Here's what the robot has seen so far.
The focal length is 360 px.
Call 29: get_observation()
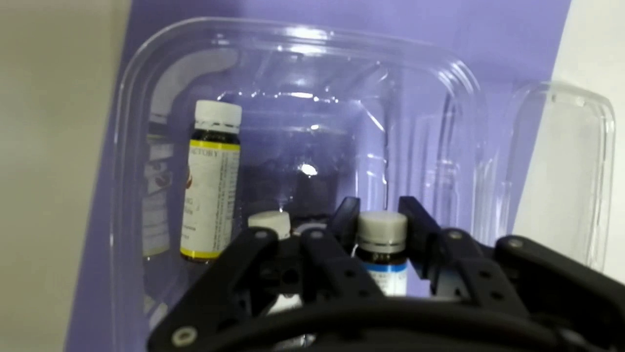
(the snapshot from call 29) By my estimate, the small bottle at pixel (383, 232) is 14.3 cm from the camera.
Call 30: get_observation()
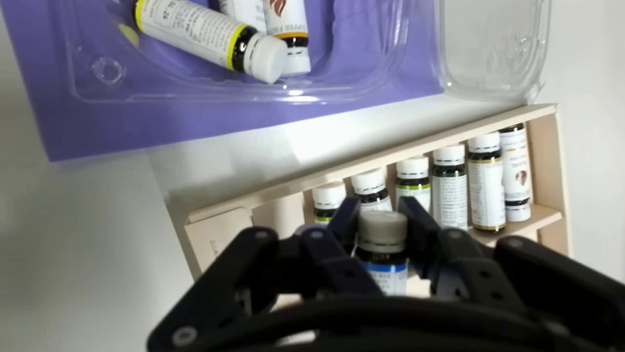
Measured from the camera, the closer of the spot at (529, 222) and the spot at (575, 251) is the spot at (529, 222).
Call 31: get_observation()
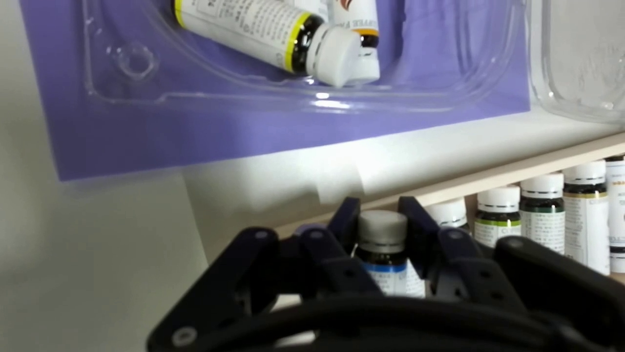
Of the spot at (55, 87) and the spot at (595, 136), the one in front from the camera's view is the spot at (55, 87).
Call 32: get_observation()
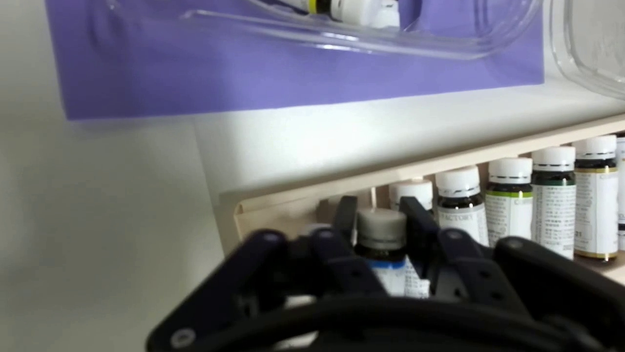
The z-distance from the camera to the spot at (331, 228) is 13.0 cm.
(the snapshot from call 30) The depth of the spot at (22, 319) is 20.3 cm.
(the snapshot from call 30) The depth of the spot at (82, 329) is 21.4 cm.
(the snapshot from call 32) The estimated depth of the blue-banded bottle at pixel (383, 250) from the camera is 15.6 cm.
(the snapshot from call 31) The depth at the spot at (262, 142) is 18.3 cm.
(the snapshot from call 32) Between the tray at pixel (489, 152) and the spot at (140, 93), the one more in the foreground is the spot at (140, 93).
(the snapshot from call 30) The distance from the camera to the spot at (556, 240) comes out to 30.1 cm.
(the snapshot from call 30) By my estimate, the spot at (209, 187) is 22.6 cm from the camera.
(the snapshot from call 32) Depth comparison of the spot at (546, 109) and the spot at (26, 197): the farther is the spot at (546, 109).
